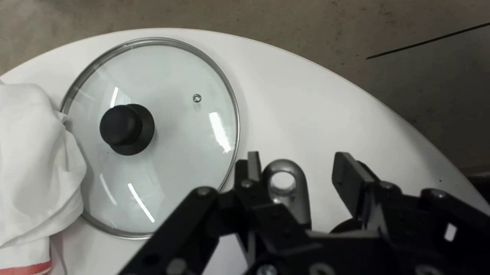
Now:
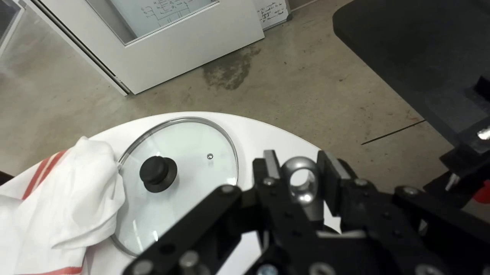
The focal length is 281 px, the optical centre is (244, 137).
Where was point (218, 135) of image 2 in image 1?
[200, 63]
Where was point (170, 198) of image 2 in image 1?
[149, 157]
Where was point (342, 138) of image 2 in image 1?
[314, 41]
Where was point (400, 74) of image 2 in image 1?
out of view
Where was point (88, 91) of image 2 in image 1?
out of view
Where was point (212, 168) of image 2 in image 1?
[201, 112]
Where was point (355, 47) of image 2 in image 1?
out of view
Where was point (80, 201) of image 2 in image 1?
[20, 181]
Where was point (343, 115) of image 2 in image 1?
[315, 13]
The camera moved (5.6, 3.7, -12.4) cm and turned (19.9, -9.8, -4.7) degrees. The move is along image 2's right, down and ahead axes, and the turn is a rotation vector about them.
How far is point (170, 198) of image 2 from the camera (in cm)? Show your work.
Same point in image 1: (149, 157)
Lens distortion: small
With the camera's turn undone = (149, 157) rotated by (-19.9, 9.8, 4.7) degrees = (189, 252)
Disparity in y = 252 - 198 = 54 px
Pixels from centre = 252 - 137 = 115 px
Depth = (focal length * move down - pixels from centre * move ahead) / disparity = (281 * 3.7 - 115 * (-12.4)) / 54 = (1039.7 - (-1426)) / 54 = 2465.7 / 54 = 45.7 cm
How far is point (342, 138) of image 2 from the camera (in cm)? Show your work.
Same point in image 1: (314, 41)
Lens distortion: small
With the camera's turn undone = (314, 41) rotated by (-19.9, 9.8, 4.7) degrees = (367, 148)
Disparity in x = 367 - 342 = 25 px
Pixels from centre = 367 - 244 = 123 px
Depth = (focal length * move right - pixels from centre * move ahead) / disparity = (281 * 5.6 - 123 * (-12.4)) / 25 = (1573.6 - (-1525.2)) / 25 = 3098.8 / 25 = 124.0 cm
